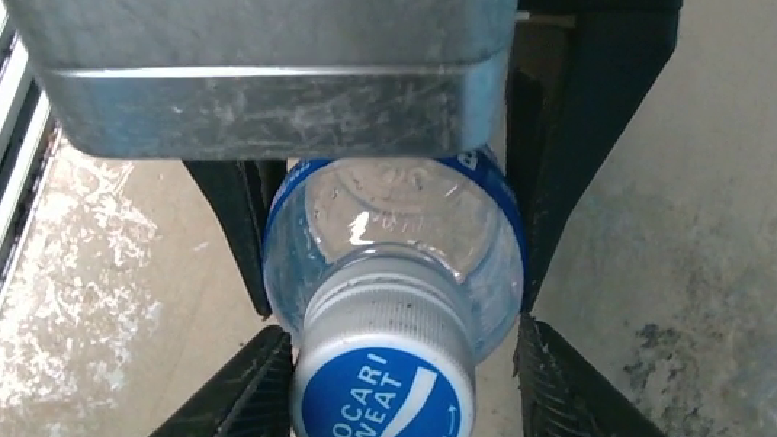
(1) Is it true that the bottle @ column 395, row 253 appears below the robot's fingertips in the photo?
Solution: No.
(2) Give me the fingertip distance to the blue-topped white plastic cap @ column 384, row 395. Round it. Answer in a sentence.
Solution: The blue-topped white plastic cap @ column 384, row 395 lies roughly 1 cm from the fingertips.
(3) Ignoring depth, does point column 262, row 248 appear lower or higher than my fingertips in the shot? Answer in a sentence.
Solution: Point column 262, row 248 is higher in the shot.
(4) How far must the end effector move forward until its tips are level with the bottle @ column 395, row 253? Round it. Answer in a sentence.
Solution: In the gripper's forward direction, the gap from the tips to the bottle @ column 395, row 253 measures 2 cm.
